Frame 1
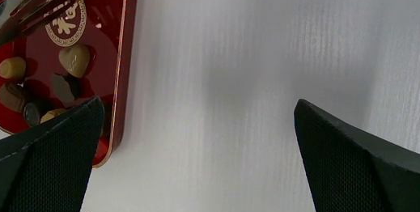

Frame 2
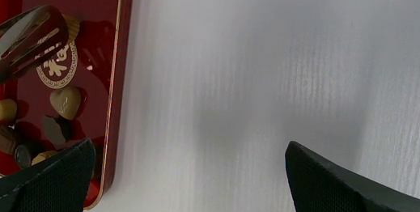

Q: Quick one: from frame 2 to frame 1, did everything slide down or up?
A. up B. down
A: A. up
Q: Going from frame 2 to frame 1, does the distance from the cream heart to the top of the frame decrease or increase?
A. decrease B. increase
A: A. decrease
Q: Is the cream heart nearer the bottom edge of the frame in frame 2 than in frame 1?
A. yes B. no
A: A. yes
